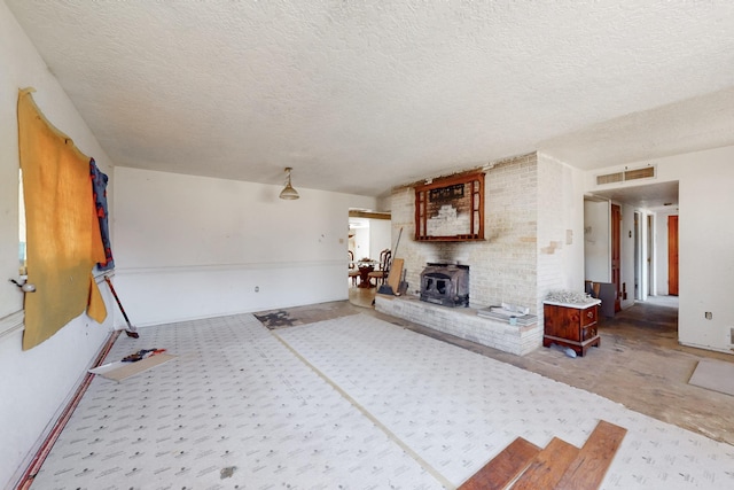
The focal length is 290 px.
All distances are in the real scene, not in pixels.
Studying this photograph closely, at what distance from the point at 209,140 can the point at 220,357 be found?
2631mm

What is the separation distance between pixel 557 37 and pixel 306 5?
1460mm

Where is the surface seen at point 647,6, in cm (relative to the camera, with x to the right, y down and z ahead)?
(144, -122, 147)

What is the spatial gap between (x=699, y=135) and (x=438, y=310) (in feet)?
12.1

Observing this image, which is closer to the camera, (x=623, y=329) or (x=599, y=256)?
(x=623, y=329)

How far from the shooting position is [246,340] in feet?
13.3

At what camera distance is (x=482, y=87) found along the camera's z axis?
2.27m

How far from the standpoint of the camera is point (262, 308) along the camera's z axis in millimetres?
5961

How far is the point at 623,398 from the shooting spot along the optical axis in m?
2.50

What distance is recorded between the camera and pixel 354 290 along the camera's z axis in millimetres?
8383

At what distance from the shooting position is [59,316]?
212 centimetres

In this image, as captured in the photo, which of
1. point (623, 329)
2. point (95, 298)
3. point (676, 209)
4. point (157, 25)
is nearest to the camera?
point (157, 25)

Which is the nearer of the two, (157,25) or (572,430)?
(157,25)

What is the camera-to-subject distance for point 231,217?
561 centimetres

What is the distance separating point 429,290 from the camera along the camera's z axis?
5090 millimetres

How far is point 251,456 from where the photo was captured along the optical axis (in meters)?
1.82

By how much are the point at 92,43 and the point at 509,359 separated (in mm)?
4576

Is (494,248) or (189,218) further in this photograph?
(189,218)

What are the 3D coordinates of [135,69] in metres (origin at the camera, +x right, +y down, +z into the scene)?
(-1.67, -1.27, 2.07)

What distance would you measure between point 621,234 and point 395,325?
17.1ft

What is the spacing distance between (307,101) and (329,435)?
2.67 m

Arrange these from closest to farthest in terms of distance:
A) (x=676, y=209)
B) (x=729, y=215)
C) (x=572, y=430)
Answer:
(x=572, y=430) → (x=729, y=215) → (x=676, y=209)

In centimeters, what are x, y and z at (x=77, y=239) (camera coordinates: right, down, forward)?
(-255, -5, 253)
